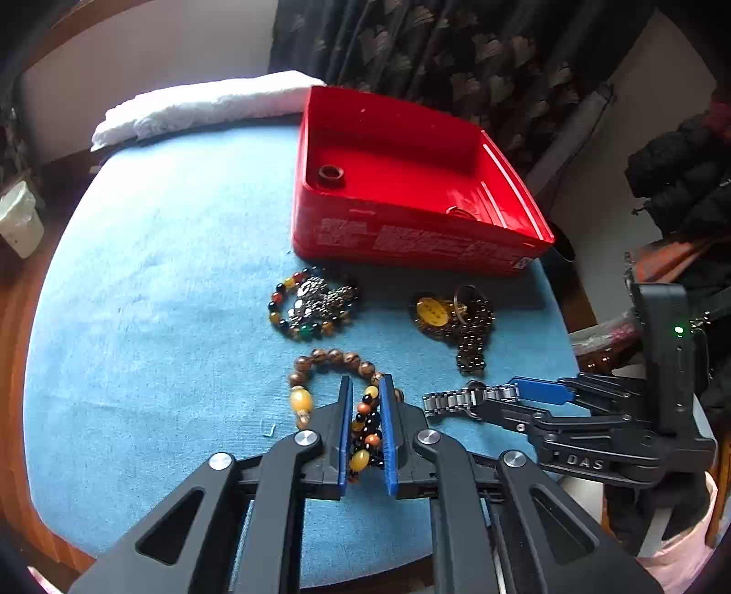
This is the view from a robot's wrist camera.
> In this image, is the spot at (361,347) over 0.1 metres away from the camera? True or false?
True.
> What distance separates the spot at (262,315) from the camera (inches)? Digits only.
7.4
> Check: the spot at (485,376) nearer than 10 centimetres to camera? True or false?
False.
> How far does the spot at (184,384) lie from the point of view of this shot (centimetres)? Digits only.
15.0
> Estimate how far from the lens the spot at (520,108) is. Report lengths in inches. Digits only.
30.9
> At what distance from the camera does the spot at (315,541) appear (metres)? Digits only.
0.127
